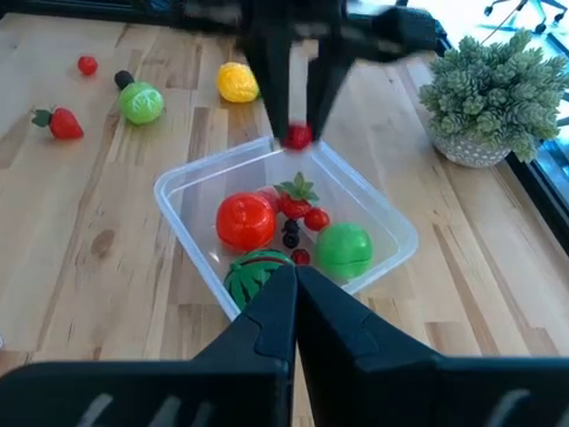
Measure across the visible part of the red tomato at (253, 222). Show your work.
True span ≈ 5.4 cm
Edges: (216, 222), (276, 222)
Span in pixels = 276 - 216 = 60 px
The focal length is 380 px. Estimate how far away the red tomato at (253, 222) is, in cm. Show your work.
Distance from the camera = focal length × true span / span in pixels = 380 × 5.4 / 60 = 34.2 cm
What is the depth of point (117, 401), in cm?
3.5
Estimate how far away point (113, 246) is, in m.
0.354
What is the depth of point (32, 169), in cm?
40.2
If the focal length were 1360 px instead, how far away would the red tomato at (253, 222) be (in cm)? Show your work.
Distance from the camera = focal length × true span / span in pixels = 1360 × 5.4 / 60 = 122.4 cm
